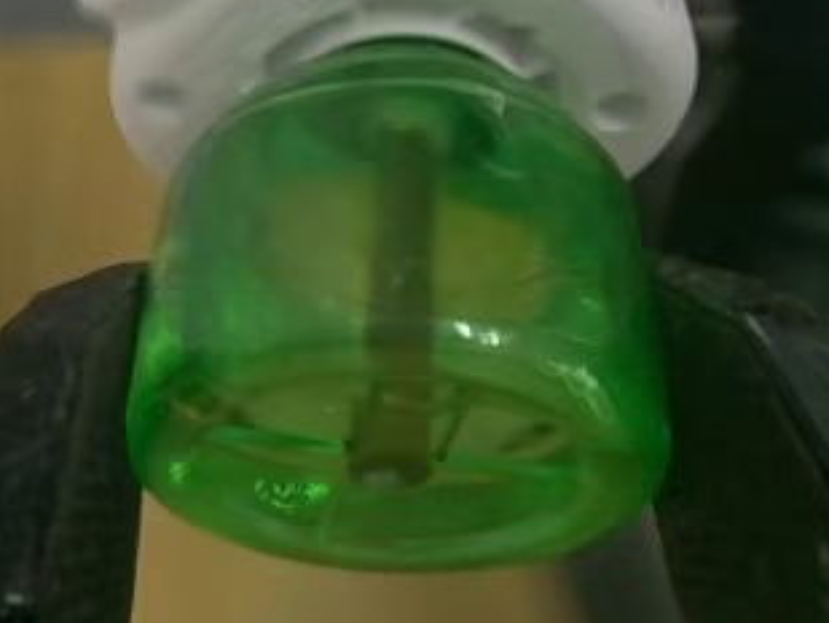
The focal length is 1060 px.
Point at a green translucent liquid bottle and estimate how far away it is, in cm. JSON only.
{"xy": [401, 371], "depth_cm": 7.5}
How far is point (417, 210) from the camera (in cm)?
8.1
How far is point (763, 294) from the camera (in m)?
0.08
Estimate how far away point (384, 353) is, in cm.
7.5
